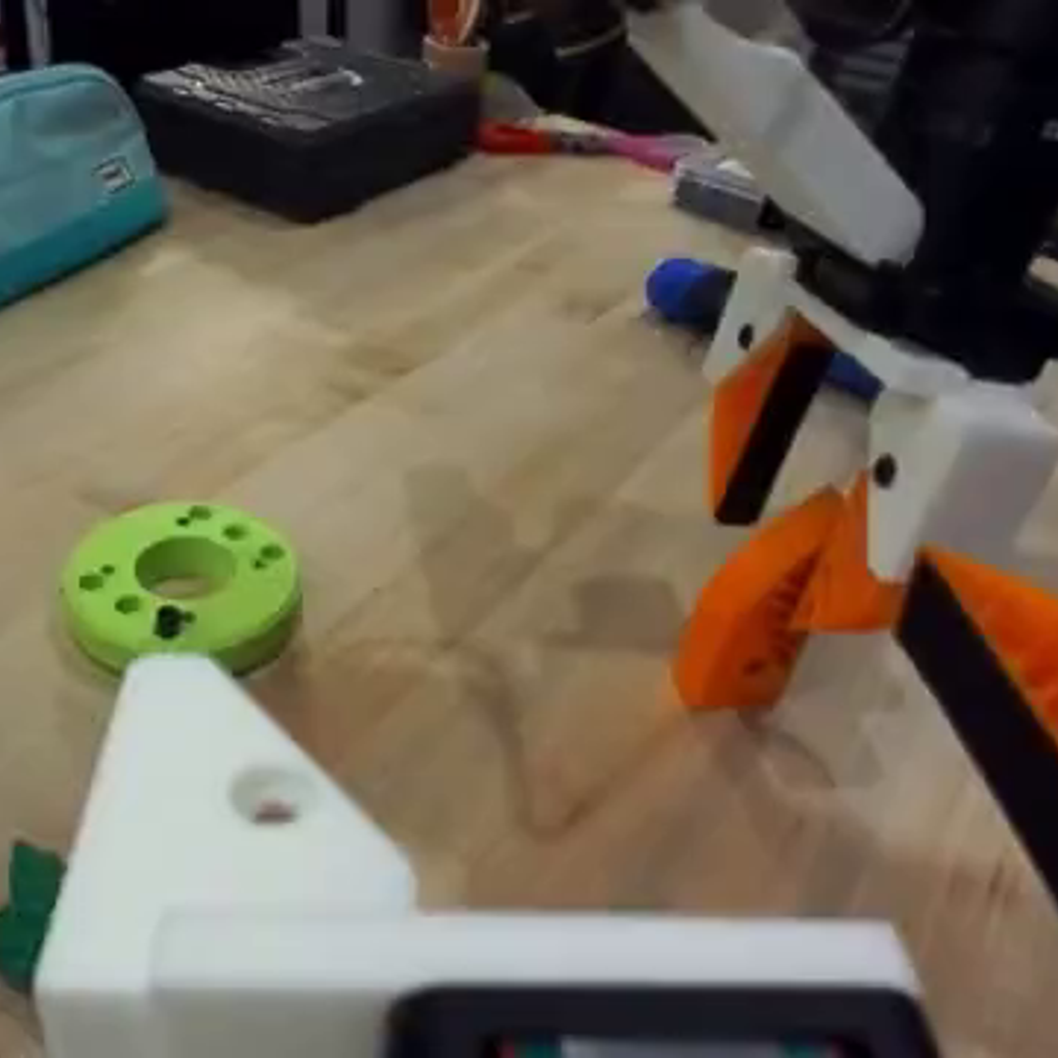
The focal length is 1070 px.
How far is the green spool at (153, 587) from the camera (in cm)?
38.7
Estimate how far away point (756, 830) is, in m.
0.361
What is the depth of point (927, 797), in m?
0.380
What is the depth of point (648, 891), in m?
0.337
